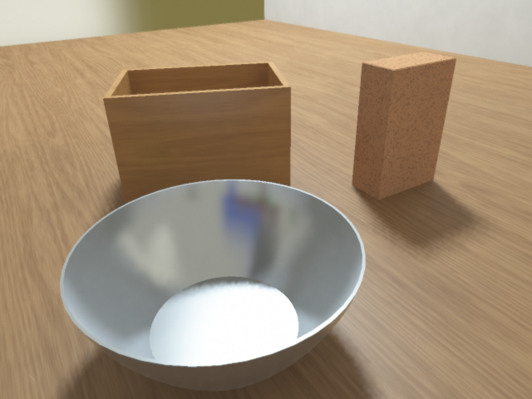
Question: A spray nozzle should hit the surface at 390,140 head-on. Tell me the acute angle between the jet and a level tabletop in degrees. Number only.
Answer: 0

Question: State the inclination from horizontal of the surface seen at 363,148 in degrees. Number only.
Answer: 90

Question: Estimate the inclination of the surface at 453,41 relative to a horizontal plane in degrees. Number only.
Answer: 90

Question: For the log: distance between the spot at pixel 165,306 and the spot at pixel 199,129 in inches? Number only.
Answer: 6.3

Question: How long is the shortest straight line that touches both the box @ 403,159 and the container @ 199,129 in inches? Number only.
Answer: 2.5

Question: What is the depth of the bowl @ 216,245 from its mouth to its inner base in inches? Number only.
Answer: 2.3

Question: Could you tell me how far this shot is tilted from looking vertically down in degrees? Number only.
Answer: 61

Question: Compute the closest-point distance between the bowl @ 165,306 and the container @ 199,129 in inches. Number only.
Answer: 3.3

